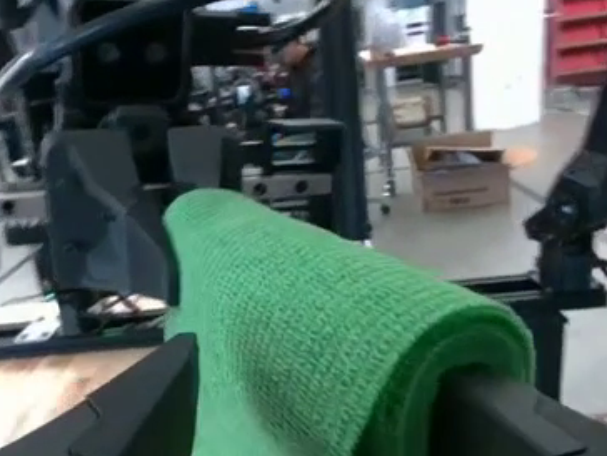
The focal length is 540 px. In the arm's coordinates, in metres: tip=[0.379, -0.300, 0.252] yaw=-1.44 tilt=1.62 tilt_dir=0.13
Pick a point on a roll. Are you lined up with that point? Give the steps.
Roll: pixel (327, 339)
Where the gripper would land, going straight down: (296, 354)
Error right in the image: about 0.005 m
Error up in the image: about -0.016 m (as if seen from straight overhead; perspective puts the point's pixel above the landing spot)
Image right, in the arm's axes = (cos(yaw), sin(yaw)) = (cos(-1.44), sin(-1.44)) = (0.130, -0.991)
Image up, in the arm's axes = (-sin(yaw), cos(yaw)) = (0.991, 0.130)
Move = error right * image right + error up * image up = 0.005 * (0.130, -0.991) + (-0.016) * (0.991, 0.130) = (-0.015, -0.007) m
New position = tip + move = (0.379, -0.300) + (-0.015, -0.007) = (0.364, -0.307) m
Distance to move = sqrt((-0.015)^2 + (-0.007)^2) = 0.017 m
Lined up (within 0.02 m)? 0.017 < 0.02, so yes
